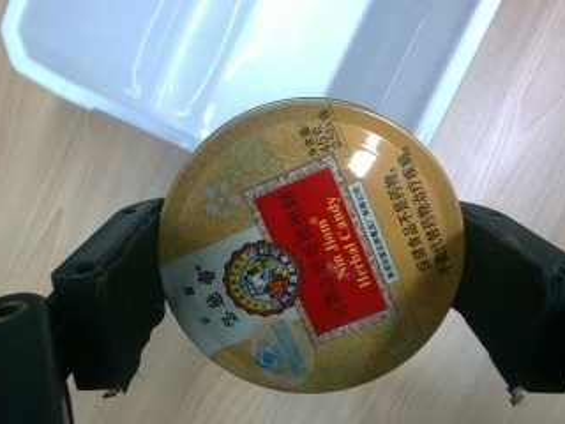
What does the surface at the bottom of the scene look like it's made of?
Wood or wood-look laminate
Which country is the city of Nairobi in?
Nairobi is in Kenya.
is the surface at (x=491, y=170) further away than 0.1 m from cam
Answer yes or no.
yes
How much extra depth does the surface at (x=415, y=364) have over the surface at (x=286, y=338)?
0.18 m
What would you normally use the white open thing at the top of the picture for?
It is normally used for holding or storing things.
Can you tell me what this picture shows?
A round gold tin of Nin Jiom Herbal Candy is held between two black gripper fingers, with a white container on a light wood-grain surface behind it.
The round gold candy tin located at (x=311, y=242) vs the surface at (x=55, y=106): is the first one farther from the camera? Answer yes or no.
no
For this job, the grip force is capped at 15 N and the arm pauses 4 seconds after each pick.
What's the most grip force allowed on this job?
The grip force is capped at 15 N.
